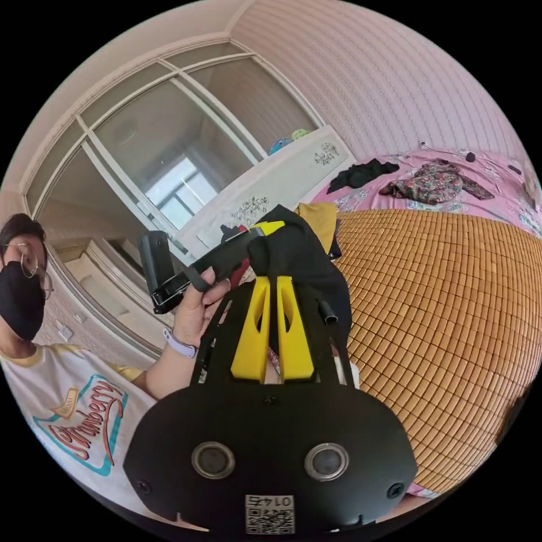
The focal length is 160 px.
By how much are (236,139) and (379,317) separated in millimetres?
1359

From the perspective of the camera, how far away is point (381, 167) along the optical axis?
807mm

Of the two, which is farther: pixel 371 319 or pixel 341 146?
pixel 341 146

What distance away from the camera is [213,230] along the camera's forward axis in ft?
3.079

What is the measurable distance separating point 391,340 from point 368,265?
0.862ft

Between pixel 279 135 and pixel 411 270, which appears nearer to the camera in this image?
pixel 411 270

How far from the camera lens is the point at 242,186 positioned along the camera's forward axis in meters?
0.936

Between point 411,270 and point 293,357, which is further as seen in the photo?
point 411,270

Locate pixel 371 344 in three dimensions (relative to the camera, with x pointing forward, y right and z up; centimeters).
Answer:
(31.4, 23.8, -16.3)

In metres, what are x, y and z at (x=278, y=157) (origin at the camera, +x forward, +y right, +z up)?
(0.974, 0.048, 0.875)

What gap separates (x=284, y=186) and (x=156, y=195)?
34.74 inches

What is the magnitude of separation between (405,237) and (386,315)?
0.307 metres

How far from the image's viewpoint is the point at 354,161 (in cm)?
121.1

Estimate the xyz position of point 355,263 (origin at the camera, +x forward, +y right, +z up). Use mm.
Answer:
(512, 293, 46)

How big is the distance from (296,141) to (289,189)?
0.454 metres

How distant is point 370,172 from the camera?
0.847 m

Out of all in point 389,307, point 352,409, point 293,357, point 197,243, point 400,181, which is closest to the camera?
point 352,409

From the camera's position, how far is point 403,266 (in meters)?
0.376

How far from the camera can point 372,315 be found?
361mm

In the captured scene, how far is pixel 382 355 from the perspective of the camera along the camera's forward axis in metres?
0.281

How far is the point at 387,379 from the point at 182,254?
1135 mm

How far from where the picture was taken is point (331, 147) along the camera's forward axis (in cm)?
110.4

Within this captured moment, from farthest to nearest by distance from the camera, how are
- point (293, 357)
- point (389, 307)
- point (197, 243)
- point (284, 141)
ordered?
1. point (284, 141)
2. point (197, 243)
3. point (389, 307)
4. point (293, 357)
